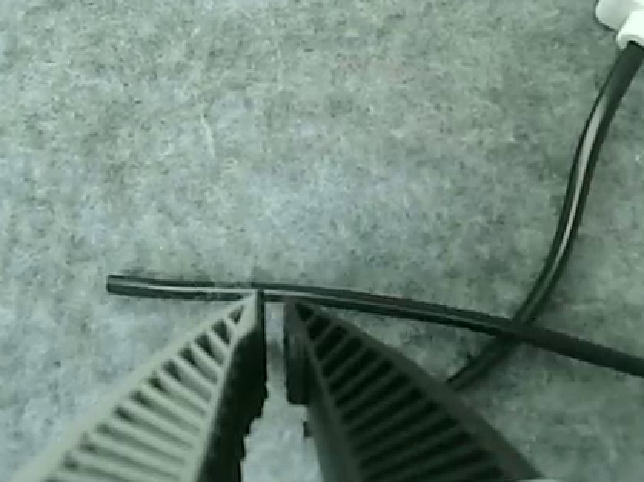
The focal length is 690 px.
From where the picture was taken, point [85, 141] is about 18 centimeters away.
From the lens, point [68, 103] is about 18 centimeters away.
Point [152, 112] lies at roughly 18 centimeters from the camera.
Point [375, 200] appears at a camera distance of 17 centimeters.
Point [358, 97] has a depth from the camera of 18 centimeters.
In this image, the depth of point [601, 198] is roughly 17 centimeters.
